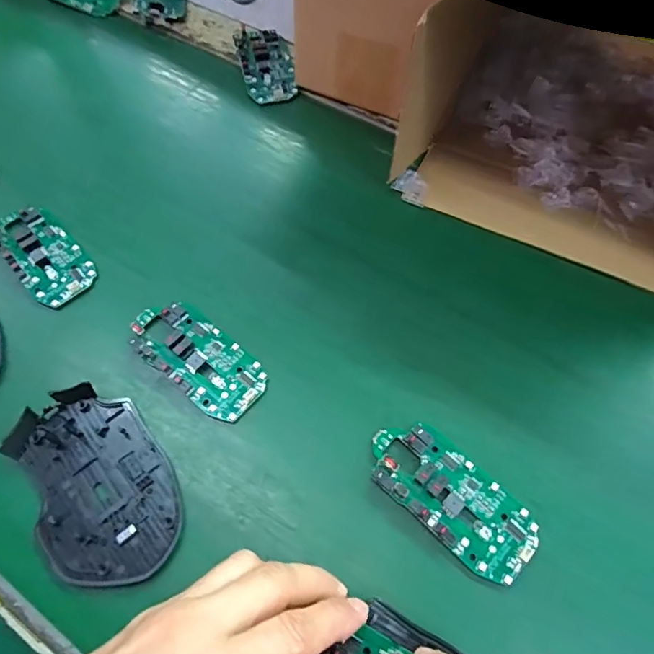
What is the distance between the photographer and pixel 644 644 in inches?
9.06

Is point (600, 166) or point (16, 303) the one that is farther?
point (600, 166)

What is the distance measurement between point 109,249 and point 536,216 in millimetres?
315

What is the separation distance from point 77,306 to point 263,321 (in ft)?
0.420

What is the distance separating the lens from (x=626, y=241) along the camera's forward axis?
1.119ft

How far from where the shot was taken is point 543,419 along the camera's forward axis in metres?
0.291

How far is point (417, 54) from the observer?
0.932 ft

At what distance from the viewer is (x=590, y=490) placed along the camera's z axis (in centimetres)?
26.6

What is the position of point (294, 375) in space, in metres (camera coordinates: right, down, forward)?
(-0.020, 0.031, 0.304)

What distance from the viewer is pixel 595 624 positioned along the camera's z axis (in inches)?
9.24

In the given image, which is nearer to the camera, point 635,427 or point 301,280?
point 635,427

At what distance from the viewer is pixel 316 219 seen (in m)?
0.374

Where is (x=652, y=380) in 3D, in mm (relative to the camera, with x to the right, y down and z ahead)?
(200, 33, 296)

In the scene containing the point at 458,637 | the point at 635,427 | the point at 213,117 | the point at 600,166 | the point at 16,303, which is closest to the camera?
the point at 458,637

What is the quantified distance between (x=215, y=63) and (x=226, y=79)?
0.088 feet

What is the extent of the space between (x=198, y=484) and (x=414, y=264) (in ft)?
0.670

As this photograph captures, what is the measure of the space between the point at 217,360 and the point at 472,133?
26.7cm

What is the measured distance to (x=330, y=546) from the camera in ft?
0.840

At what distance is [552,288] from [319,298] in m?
0.159

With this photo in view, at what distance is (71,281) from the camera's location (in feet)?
1.105

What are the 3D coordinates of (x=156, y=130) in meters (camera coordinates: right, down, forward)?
(-0.149, -0.171, 0.425)

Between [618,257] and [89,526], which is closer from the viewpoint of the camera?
[89,526]

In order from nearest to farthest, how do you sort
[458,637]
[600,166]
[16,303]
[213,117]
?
[458,637] → [16,303] → [600,166] → [213,117]
